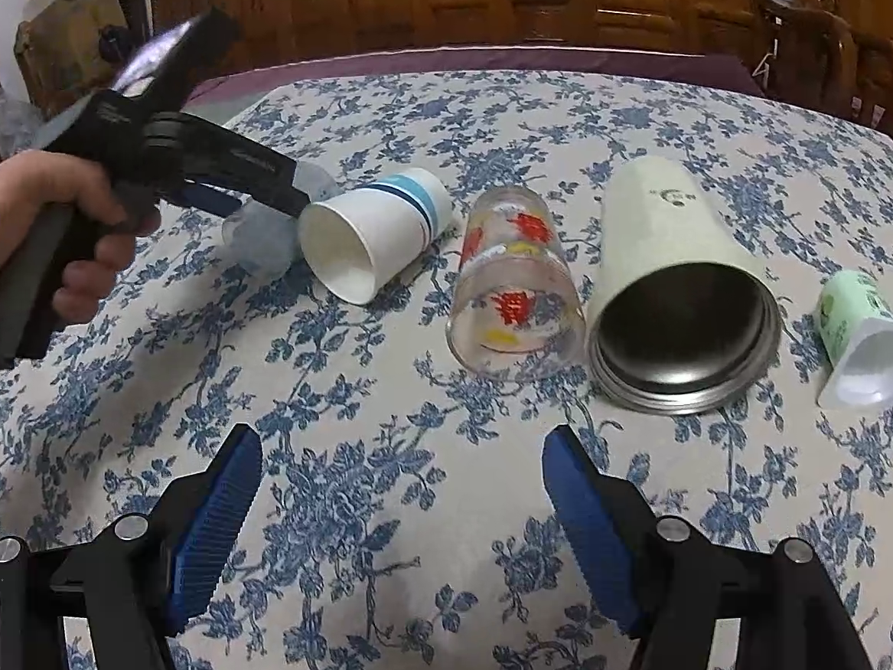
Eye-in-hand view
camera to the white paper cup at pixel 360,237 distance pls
0.258 metres.
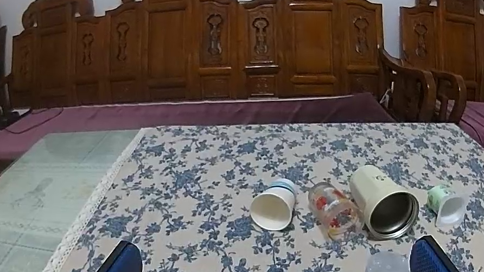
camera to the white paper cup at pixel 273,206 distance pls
0.543 metres.
